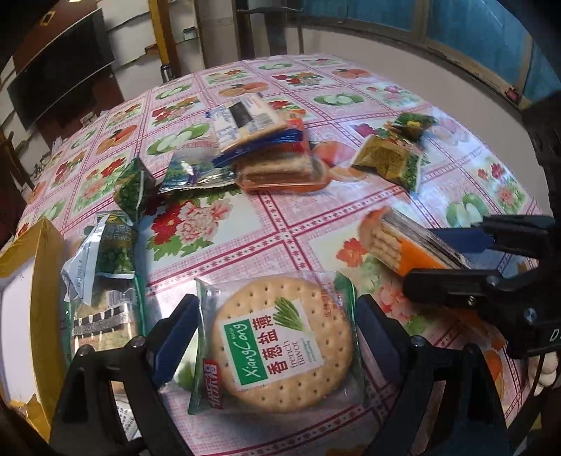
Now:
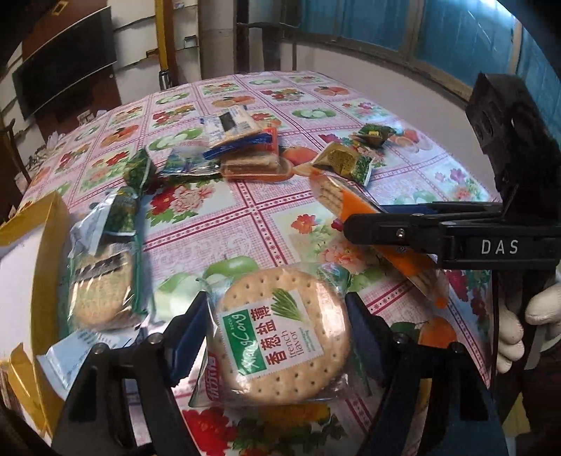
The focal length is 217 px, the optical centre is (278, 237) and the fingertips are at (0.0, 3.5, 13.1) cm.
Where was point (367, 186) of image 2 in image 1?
[417, 192]
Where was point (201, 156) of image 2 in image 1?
[210, 163]
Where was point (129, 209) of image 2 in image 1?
[124, 242]
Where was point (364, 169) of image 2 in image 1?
[413, 171]
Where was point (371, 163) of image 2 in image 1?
[418, 163]
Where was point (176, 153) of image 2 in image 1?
[178, 158]
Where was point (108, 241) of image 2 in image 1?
[104, 287]
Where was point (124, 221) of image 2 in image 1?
[120, 259]
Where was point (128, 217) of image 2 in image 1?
[124, 253]
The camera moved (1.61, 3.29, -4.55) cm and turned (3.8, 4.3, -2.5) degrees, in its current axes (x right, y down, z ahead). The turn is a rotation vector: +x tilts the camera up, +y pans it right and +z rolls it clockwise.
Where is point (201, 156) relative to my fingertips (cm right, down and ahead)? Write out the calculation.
Match in image 1: (210, 163)
Lens distortion: too large to triangulate
Depth by eye ≈ 22.4 cm
Right of the camera ≈ -8.7 cm
Down from the camera ≈ -9.2 cm
Offset = (right, down, depth) - fingertips = (-8.7, -9.2, 22.4) - (0.0, 3.5, 13.1) = (-8.7, -12.7, 9.3) cm
If I closed now, would that point be between the fingertips? no
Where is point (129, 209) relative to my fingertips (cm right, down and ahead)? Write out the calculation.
Match in image 1: (124, 242)
Lens distortion: too large to triangulate
Depth by eye ≈ 16.4 cm
Right of the camera ≈ -13.7 cm
Down from the camera ≈ -2.6 cm
Offset = (right, down, depth) - fingertips = (-13.7, -2.6, 16.4) - (0.0, 3.5, 13.1) = (-13.7, -6.1, 3.3) cm
If I closed now, would that point be between the fingertips? no
